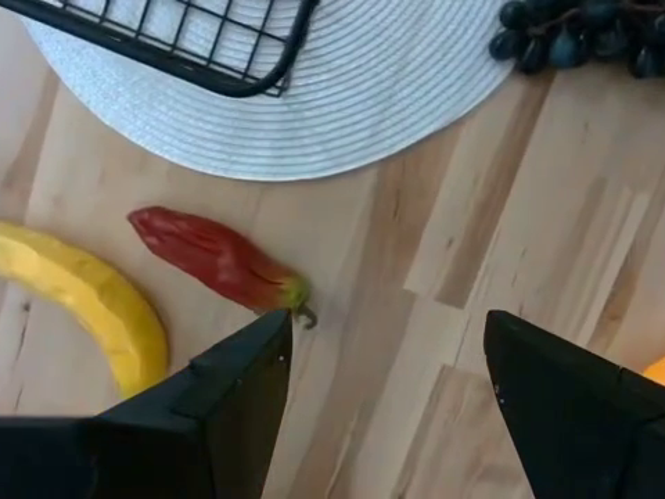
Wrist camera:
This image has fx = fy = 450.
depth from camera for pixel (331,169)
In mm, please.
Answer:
302 mm
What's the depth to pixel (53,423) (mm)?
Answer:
36 mm
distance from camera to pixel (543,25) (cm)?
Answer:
26.0 cm
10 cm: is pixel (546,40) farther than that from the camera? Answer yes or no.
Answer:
yes
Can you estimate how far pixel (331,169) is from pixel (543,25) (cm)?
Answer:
15.5 cm
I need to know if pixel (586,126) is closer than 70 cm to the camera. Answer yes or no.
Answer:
yes
